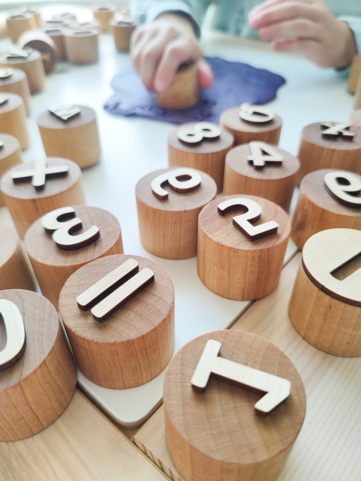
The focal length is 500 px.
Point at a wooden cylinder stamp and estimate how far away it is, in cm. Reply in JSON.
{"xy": [120, 319], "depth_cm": 14.0}
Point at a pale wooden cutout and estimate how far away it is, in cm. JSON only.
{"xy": [239, 377], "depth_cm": 12.7}
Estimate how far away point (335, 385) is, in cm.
15.1
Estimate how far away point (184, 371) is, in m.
0.13
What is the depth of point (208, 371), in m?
0.13
